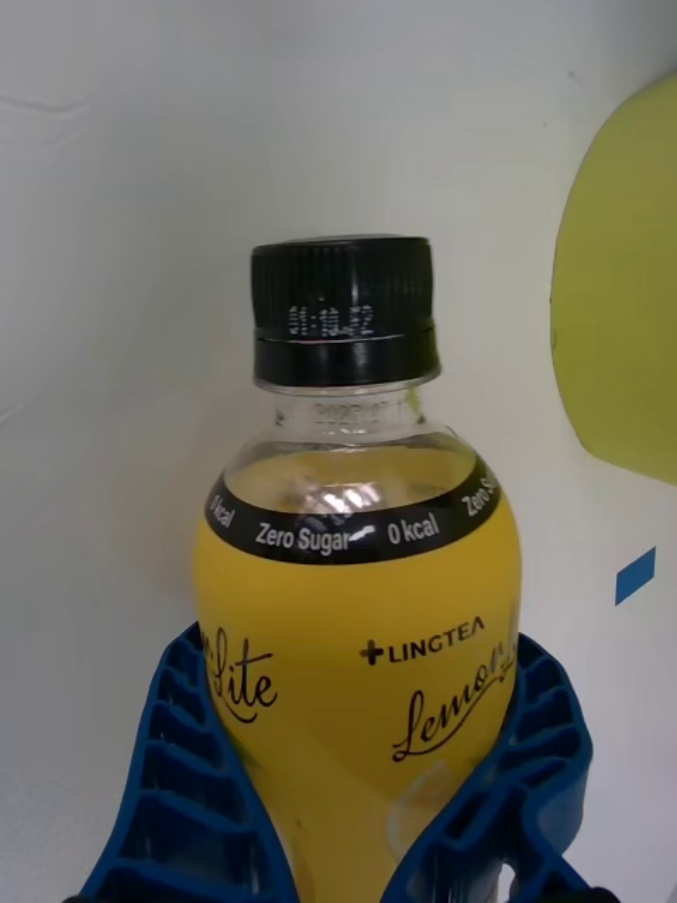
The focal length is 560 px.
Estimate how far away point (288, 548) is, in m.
0.094
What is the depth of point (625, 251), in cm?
17.6
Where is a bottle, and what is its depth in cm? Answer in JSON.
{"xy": [358, 600], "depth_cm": 9.2}
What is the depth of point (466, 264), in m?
0.174
